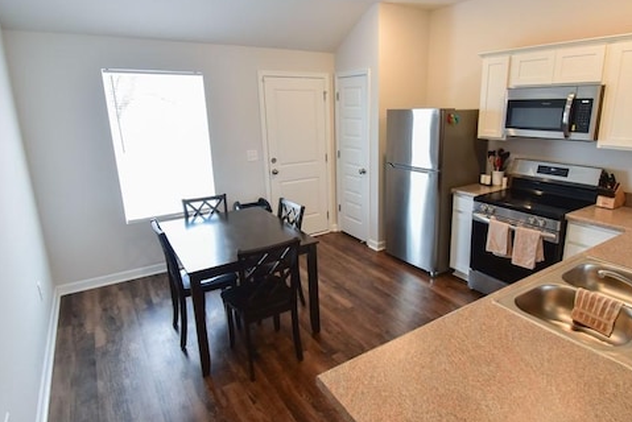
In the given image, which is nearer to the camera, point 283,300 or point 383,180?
point 283,300

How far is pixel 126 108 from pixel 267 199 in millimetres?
1742

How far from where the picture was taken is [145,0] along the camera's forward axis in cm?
319

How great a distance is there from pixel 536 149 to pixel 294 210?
7.45ft

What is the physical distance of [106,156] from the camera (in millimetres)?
3759

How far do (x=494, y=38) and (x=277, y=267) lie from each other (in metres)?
2.99

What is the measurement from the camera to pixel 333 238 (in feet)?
16.0

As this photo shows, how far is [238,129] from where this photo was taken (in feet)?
14.1

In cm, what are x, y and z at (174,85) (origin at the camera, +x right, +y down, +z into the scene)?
(-143, -130, 393)

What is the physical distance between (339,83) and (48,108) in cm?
294

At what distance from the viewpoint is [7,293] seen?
2.03 meters

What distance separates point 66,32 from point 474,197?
3.83 meters

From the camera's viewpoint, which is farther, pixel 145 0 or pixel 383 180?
pixel 383 180

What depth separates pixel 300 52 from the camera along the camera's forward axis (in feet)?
14.5

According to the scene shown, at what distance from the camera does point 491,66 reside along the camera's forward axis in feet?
10.3

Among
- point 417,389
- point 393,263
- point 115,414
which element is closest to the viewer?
point 417,389

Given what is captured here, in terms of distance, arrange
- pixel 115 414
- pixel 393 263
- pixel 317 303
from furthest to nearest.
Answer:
pixel 393 263 → pixel 317 303 → pixel 115 414

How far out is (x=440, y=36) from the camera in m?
3.94

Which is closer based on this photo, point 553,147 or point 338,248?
point 553,147

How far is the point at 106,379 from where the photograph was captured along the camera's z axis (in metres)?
2.59

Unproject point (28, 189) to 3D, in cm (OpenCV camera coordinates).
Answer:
(-230, -18, 324)

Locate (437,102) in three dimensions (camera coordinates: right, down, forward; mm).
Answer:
(1418, -1262, 4132)

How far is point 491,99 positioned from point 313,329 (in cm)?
253
